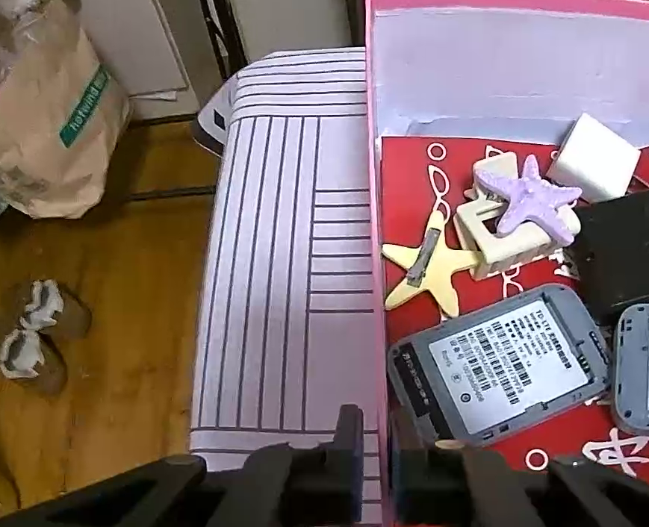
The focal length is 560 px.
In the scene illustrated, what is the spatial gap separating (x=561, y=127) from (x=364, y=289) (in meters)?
0.15

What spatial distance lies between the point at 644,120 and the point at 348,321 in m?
0.21

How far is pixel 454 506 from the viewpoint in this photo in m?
0.09

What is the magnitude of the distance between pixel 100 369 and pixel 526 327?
3.126ft

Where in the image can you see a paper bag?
[42, 126]

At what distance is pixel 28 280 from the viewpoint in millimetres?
1086

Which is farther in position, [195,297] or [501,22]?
[195,297]

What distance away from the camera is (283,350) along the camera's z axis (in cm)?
26.7

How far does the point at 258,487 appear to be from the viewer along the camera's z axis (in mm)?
86

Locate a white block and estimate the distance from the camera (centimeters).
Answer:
(596, 157), 26.7 centimeters

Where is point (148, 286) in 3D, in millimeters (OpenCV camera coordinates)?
(-358, 43, 1093)

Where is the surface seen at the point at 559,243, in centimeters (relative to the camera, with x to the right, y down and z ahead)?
(10.5, -1.0, 23.5)

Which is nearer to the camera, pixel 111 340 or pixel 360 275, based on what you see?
pixel 360 275

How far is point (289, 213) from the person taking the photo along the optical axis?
12.14 inches

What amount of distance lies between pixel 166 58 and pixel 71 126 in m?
0.35

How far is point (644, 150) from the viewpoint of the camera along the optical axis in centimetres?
28.7

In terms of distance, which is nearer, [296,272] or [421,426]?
[421,426]

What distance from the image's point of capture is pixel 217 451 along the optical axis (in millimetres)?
245

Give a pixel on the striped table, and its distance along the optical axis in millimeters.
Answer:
[282, 275], 288 millimeters

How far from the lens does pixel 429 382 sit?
0.775 feet
